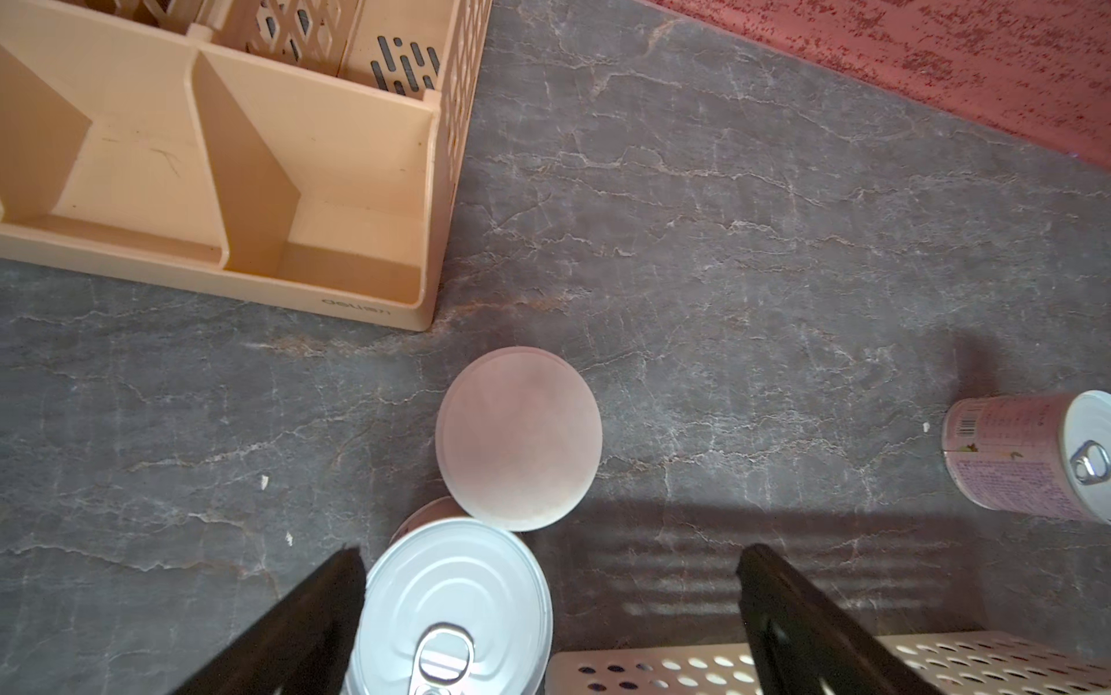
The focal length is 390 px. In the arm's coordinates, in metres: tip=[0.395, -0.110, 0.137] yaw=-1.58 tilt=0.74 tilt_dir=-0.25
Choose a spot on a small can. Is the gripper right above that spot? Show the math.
Small can: at (1012, 430)
Going straight down, the gripper lands at: (520, 525)
Gap right in the image ≈ 0.323 m
Gap up in the image ≈ 0.036 m
Image right, in the arm's axes = (cos(yaw), sin(yaw)) = (cos(-1.58), sin(-1.58)) = (-0.009, -1.000)
Image up, in the arm's axes = (-sin(yaw), cos(yaw)) = (1.000, -0.009)
Move = gap right · image right + gap up · image up = 0.323 · (-0.009, -1.000) + 0.036 · (1.000, -0.009) = (0.033, -0.323) m
Target = tip + move = (0.395, -0.110) + (0.033, -0.323) = (0.428, -0.433) m
Length of the move = √(0.033² + (-0.323)²) = 0.325 m
Lined up (within 0.02 m)? 0.325 ≥ 0.02, so no
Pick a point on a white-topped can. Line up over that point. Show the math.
White-topped can: at (457, 604)
Going straight down, the gripper lands at: (520, 525)
Gap right in the image ≈ -0.022 m
Gap up in the image ≈ -0.028 m
Image right, in the arm's axes = (cos(yaw), sin(yaw)) = (cos(-1.58), sin(-1.58)) = (-0.009, -1.000)
Image up, in the arm's axes = (-sin(yaw), cos(yaw)) = (1.000, -0.009)
Move = gap right · image right + gap up · image up = -0.022 · (-0.009, -1.000) + (-0.028) · (1.000, -0.009) = (-0.028, 0.022) m
Target = tip + move = (0.395, -0.110) + (-0.028, 0.022) = (0.367, -0.088) m
Length of the move = √((-0.028)² + 0.022²) = 0.036 m
Lined up already (within 0.02 m)? 0.036 ≥ 0.02, so no
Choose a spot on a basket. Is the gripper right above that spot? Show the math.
Basket: at (152, 114)
Going straight down, the gripper lands at: (520, 525)
Gap right in the image ≈ -0.161 m
Gap up in the image ≈ 0.158 m
Image right, in the arm's axes = (cos(yaw), sin(yaw)) = (cos(-1.58), sin(-1.58)) = (-0.009, -1.000)
Image up, in the arm's axes = (-sin(yaw), cos(yaw)) = (1.000, -0.009)
Move = gap right · image right + gap up · image up = -0.161 · (-0.009, -1.000) + 0.158 · (1.000, -0.009) = (0.159, 0.160) m
Target = tip + move = (0.395, -0.110) + (0.159, 0.160) = (0.554, 0.050) m
Length of the move = √(0.159² + 0.160²) = 0.226 m
Lined up (within 0.02 m)? 0.226 ≥ 0.02, so no
